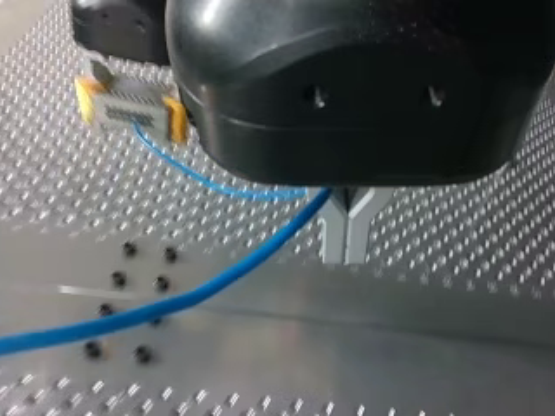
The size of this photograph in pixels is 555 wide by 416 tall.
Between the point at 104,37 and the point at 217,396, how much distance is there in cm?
21.5

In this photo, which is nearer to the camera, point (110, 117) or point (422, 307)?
point (110, 117)

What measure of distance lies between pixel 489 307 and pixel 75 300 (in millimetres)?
312

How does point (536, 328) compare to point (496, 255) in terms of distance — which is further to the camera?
point (496, 255)

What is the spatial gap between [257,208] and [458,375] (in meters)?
0.214

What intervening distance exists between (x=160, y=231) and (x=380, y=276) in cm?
18.1

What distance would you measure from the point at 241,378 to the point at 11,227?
0.692 ft

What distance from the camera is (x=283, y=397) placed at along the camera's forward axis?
326 mm

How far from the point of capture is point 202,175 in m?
0.492

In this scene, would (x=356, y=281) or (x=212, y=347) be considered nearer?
(x=212, y=347)

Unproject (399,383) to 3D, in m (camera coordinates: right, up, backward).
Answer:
(0.082, -0.118, -0.346)

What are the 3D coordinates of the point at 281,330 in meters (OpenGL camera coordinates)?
(0.003, -0.086, -0.367)

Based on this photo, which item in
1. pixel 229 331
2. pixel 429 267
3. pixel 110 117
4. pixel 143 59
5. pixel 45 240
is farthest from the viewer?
pixel 429 267

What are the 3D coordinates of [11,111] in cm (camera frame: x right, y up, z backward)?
(-25.3, 9.1, -52.2)

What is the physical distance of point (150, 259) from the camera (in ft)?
1.312

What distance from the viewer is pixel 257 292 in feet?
1.281

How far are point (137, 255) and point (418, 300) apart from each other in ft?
0.720

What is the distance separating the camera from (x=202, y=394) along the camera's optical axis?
1.050 feet

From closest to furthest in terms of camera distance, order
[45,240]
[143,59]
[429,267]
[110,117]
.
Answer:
[143,59] < [110,117] < [45,240] < [429,267]

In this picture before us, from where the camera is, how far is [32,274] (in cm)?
37.3

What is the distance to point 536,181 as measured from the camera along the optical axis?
1.911ft

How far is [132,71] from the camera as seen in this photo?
0.624 meters

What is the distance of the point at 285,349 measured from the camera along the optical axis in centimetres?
35.4
